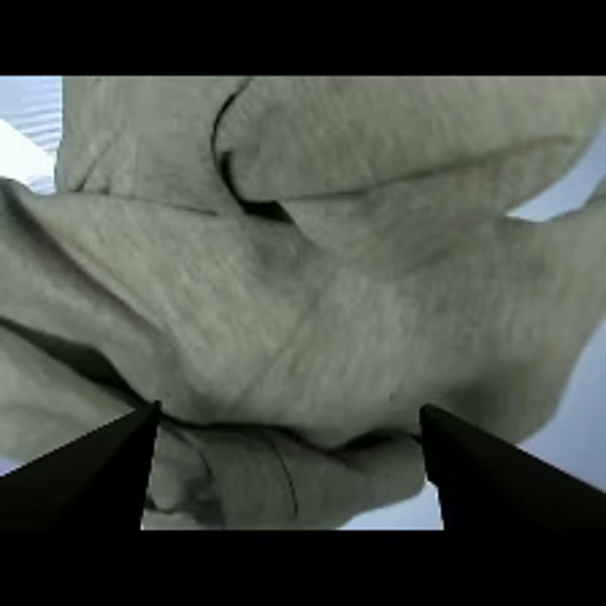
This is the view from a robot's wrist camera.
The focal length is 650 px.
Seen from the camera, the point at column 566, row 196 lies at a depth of 28.8 cm.
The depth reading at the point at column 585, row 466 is 30.3 cm.
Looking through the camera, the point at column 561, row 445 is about 30.1 cm away.
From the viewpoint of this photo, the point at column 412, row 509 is 29.9 cm away.
